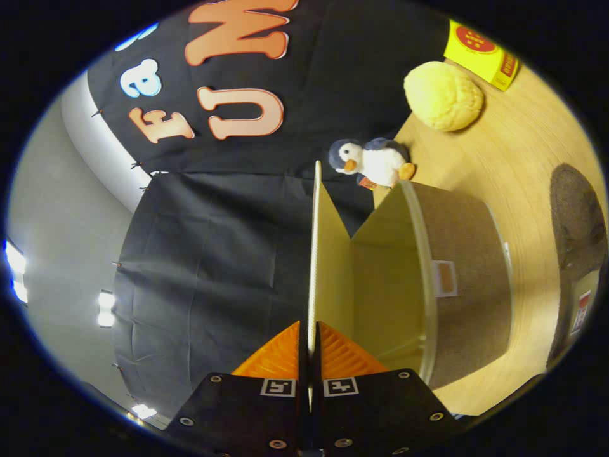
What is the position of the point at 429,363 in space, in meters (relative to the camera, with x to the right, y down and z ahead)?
(0.099, 0.122, 0.108)

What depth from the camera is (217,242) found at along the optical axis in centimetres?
90.8

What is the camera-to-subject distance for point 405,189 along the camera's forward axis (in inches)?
7.95

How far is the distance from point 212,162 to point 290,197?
48.0cm

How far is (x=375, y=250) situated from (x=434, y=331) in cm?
24.2

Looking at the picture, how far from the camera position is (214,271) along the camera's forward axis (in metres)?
0.846

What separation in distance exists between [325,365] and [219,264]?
880 mm

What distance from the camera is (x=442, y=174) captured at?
0.347 meters

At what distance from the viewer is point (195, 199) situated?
0.997m

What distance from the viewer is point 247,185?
100.4cm

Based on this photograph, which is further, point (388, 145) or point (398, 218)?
point (388, 145)

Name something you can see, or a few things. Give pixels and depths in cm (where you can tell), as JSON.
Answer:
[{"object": "round yellow plush ball", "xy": [443, 95]}, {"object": "storage box", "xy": [462, 279], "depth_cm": 14.6}, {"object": "small penguin plush", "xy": [372, 162], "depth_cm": 47.0}, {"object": "dark grey shoe", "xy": [577, 254]}, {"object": "wooden table", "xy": [519, 158]}, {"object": "yellow carton", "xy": [481, 54]}]

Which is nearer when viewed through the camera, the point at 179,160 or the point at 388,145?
the point at 388,145

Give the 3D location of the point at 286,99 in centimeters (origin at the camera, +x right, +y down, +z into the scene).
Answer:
(-6.3, -49.1, 56.3)

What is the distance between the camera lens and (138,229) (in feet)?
3.038

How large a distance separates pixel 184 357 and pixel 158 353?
0.171 meters

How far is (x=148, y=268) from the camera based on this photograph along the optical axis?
0.834 meters

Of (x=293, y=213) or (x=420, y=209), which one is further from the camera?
(x=293, y=213)
